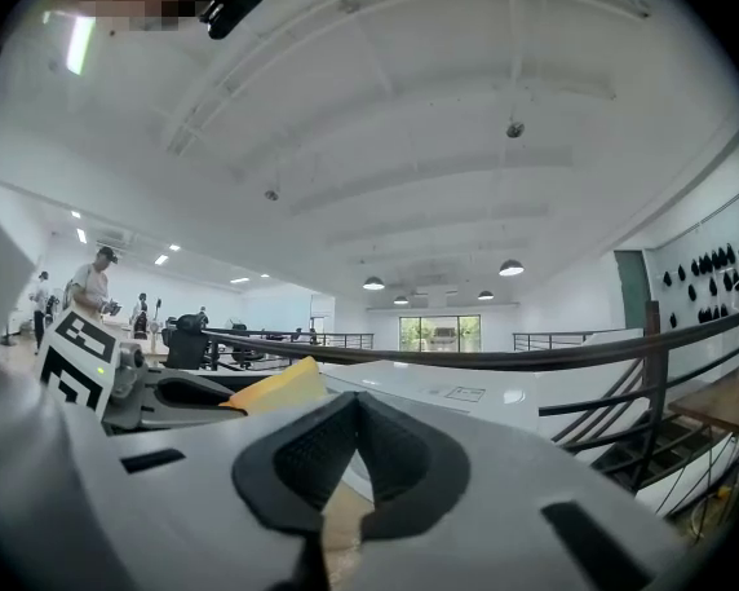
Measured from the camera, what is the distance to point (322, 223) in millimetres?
4406

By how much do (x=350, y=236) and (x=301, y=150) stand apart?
2.610 meters

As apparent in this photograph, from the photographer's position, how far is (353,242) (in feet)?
16.478

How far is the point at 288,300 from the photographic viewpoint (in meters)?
6.210

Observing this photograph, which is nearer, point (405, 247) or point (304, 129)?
point (304, 129)

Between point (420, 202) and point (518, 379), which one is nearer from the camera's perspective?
point (518, 379)

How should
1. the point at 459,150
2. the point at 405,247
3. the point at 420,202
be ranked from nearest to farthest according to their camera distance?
the point at 459,150 → the point at 420,202 → the point at 405,247

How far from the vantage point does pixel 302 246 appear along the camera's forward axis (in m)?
5.029

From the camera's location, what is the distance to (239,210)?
10.944 ft

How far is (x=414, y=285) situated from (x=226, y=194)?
5919mm

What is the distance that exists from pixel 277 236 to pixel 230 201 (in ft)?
4.696

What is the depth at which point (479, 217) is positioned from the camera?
12.758 feet

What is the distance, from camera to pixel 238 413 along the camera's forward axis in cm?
14.6

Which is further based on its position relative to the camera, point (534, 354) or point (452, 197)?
point (452, 197)

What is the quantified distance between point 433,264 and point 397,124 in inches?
167.14

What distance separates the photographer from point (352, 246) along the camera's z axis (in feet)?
17.119

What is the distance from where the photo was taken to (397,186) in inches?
130.83

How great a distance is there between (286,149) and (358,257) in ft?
12.239

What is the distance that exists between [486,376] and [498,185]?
156.56 inches

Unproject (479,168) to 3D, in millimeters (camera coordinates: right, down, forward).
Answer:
(1886, -2120, 2737)

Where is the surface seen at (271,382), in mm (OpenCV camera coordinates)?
(-108, 98, 192)

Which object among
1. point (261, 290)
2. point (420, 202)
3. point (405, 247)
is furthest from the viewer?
point (261, 290)

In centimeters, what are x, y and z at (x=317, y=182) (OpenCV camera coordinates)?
(-94.1, -208.0, 322.3)
